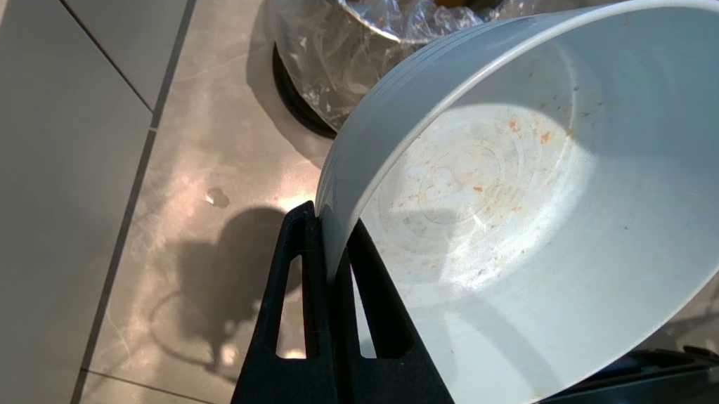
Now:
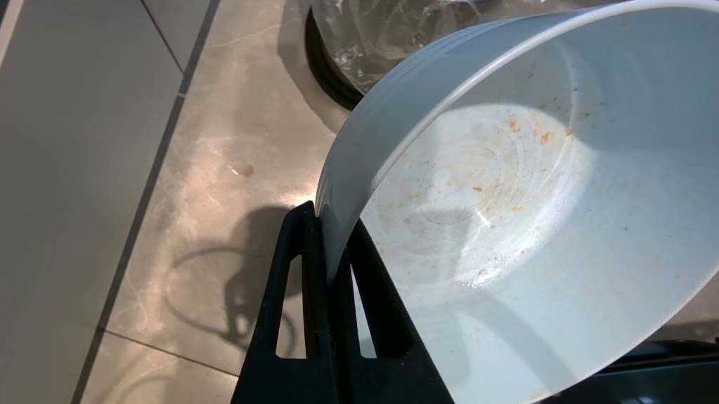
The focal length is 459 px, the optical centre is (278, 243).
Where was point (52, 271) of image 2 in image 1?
[29, 330]
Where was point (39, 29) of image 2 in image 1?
[1, 104]
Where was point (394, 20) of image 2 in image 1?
[358, 60]
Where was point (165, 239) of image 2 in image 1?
[144, 275]
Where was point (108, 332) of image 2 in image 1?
[92, 372]
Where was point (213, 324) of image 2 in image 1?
[198, 357]
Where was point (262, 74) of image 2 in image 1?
[232, 104]
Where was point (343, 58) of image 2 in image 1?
[310, 94]
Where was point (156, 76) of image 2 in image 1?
[125, 120]
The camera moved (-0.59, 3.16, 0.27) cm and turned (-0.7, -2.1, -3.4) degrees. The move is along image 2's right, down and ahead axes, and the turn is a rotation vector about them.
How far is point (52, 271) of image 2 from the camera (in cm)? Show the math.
In image 1: (29, 330)
Lens distortion: small
With the camera's turn undone = (29, 330) rotated by (0.7, 2.1, 3.4) degrees = (46, 309)
Shift in y = 309 − 271 = 38 px
Pixels from centre = 309 − 243 = 66 px
Depth = (focal length × move down − pixels from centre × move ahead) ÷ shift = (459 × 3.16 − 66 × 0.27) ÷ 38 = (1450.44 − 17.82) ÷ 38 = 1432.62 ÷ 38 = 37.7 cm
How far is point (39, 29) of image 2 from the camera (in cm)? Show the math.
In image 1: (1, 104)
Lens distortion: small
With the camera's turn undone = (1, 104) rotated by (0.7, 2.1, 3.4) degrees = (31, 85)
Shift in y = 85 − 29 = 56 px
Pixels from centre = 85 − 243 = -158 px
Depth = (focal length × move down − pixels from centre × move ahead) ÷ shift = (459 × 3.16 − (-158) × 0.27) ÷ 56 = (1450.44 − (-42.66)) ÷ 56 = 1493.1 ÷ 56 = 26.7 cm
